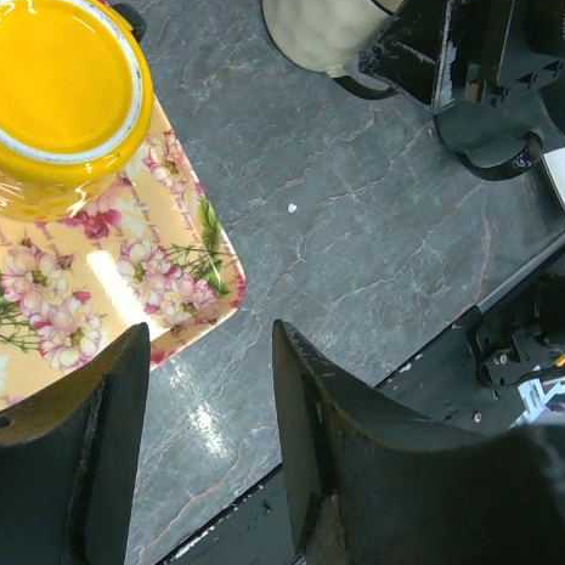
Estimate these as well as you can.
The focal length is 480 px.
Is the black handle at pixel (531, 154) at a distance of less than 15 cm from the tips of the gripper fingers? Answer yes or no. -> No
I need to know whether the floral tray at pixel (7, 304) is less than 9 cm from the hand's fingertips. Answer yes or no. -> No
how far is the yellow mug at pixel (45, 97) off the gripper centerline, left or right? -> 6.3 cm to the left, approximately.
